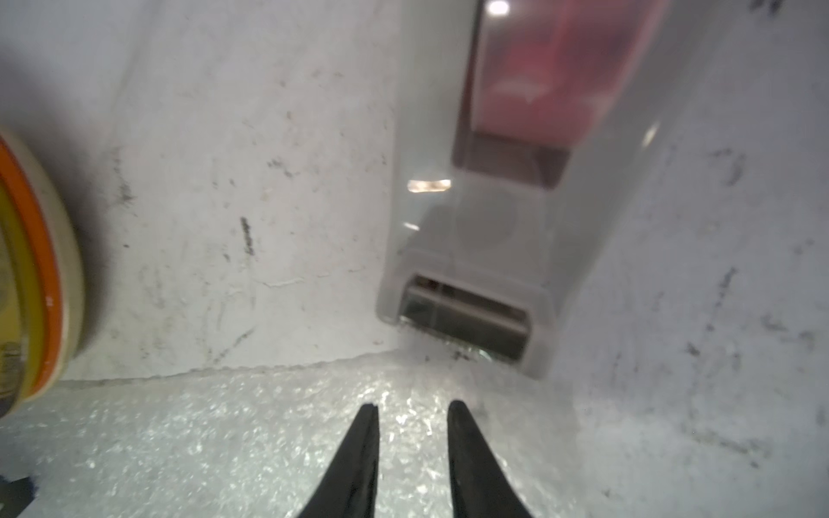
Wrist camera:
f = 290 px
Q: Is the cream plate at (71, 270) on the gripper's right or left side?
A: Left, as far as I can tell.
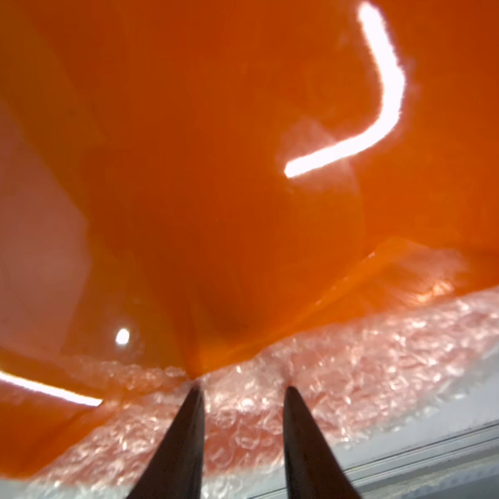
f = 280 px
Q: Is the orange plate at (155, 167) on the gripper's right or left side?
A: Left, as far as I can tell.
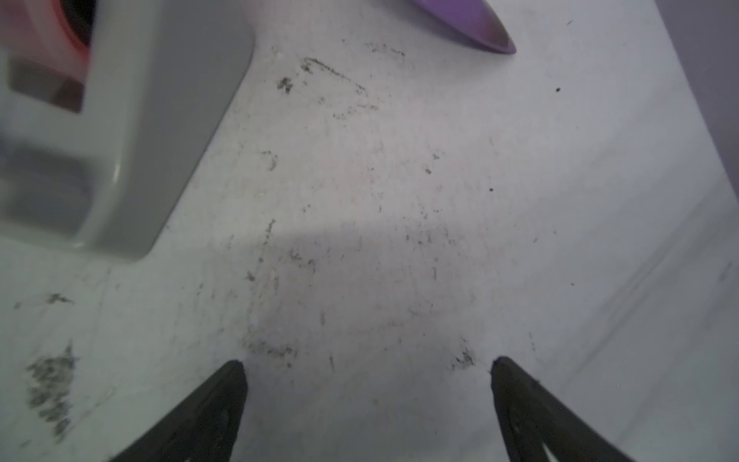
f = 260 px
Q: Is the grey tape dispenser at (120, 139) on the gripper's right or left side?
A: Left, as far as I can tell.
